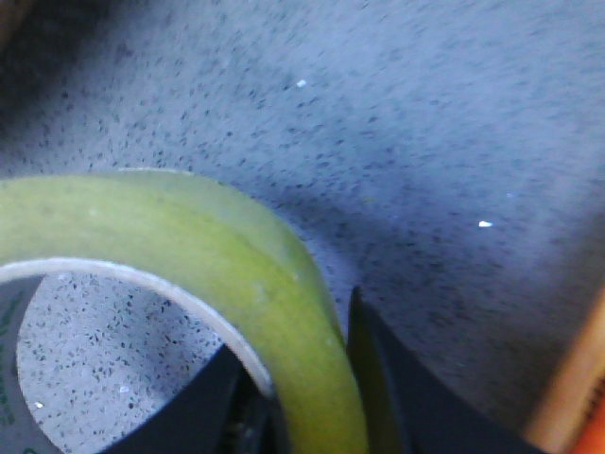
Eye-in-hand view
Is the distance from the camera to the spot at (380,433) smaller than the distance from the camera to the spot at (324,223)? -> yes
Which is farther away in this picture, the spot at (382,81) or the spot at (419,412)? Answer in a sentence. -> The more distant is the spot at (382,81).
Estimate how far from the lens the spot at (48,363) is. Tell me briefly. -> Roughly 207 mm.
